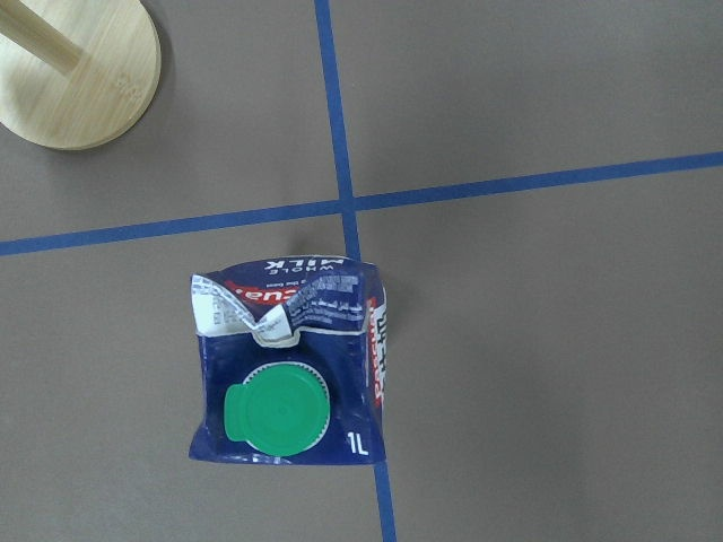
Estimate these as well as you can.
Checking: how far is the green cap at (277, 414) from point (29, 256)?
a. 0.152 m b. 0.079 m c. 0.296 m
c
I'd like to know the distance between point (703, 420) and point (97, 221).
a. 0.226 m b. 0.462 m c. 0.942 m
b
For the green cap at (277, 414) and point (485, 469), whose distance to the camera is larger?
a. point (485, 469) b. the green cap at (277, 414)
a
Estimate the true distance between point (548, 471) and point (700, 269).
a. 0.098 m b. 0.343 m c. 0.183 m
c
